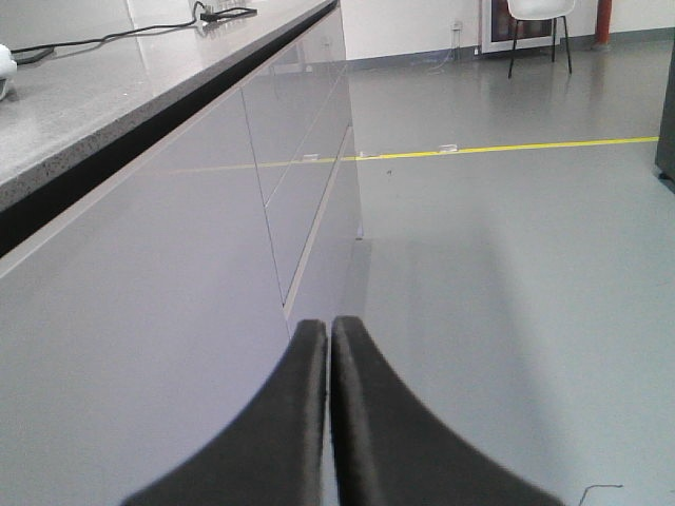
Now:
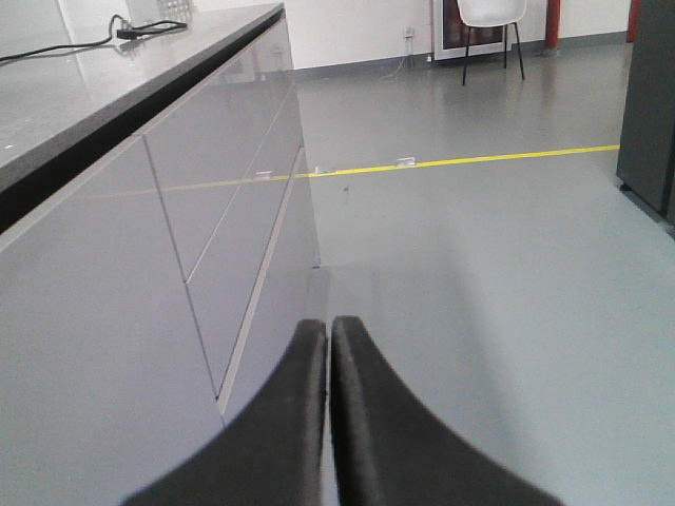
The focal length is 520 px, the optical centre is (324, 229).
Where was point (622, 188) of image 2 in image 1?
[661, 176]
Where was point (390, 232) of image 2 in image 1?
[430, 211]
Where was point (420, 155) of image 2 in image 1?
[462, 142]
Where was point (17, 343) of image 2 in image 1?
[173, 210]
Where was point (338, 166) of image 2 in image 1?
[382, 151]
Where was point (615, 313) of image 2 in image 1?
[640, 287]
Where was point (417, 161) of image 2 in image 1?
[459, 148]
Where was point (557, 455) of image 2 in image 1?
[572, 401]
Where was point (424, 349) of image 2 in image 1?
[456, 311]
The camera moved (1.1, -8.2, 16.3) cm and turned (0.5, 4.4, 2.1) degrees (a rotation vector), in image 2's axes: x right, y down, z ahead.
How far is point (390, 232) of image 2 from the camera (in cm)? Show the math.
Same point in image 1: (430, 211)
Lens distortion: small
Corrected for the turn = (430, 211) rotated by (-0.5, -4.4, -2.1) degrees = (388, 213)
Disparity in y = 213 - 232 = -19 px
Pixels from centre = 213 - 229 = -16 px
Depth = (focal length * move down - pixels from centre * move ahead) / disparity = (520 * (-8.2) - (-16) * 16.3) / (-19) = (-4264 - (-260.8)) / (-19) = -4003.2 / (-19) = 210.7 cm
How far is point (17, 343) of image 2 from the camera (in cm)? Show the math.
Same point in image 1: (173, 210)
Lens distortion: small
Corrected for the turn = (173, 210) rotated by (-0.5, -4.4, -2.1) degrees = (128, 221)
Disparity in y = 221 - 343 = -122 px
Pixels from centre = 221 - 229 = -8 px
Depth = (focal length * move down - pixels from centre * move ahead) / disparity = (520 * (-8.2) - (-8) * 16.3) / (-122) = (-4264 - (-130.4)) / (-122) = -4133.6 / (-122) = 33.9 cm
